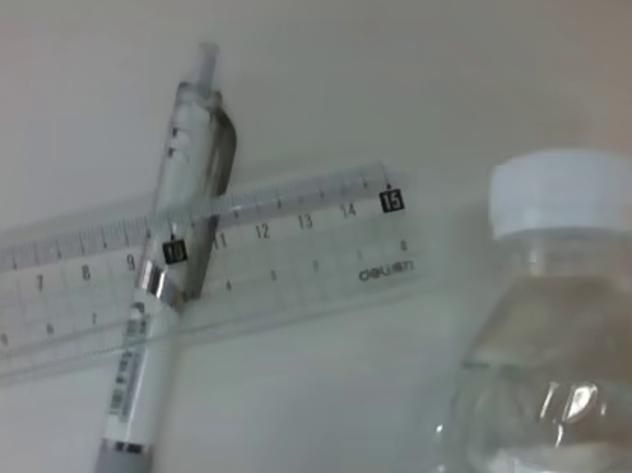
Input: For this image, determine the depth of the spot at (220,391). Measure in cm. Answer in a sentence.
Output: The spot at (220,391) sits about 20.9 cm away.
Input: Give the 3D distance separating the spot at (544,381) and the spot at (164,146). Measure in cm. Tell me briefly.
Output: Close to 10.3 cm.
Input: Is it more than 10 cm from the camera to the spot at (281,96)?
Output: Yes
Input: Can you tell if the spot at (164,146) is more than 30 cm away from the camera?
Output: No
Input: The spot at (302,393) is less than 40 cm from camera, true?
Output: Yes
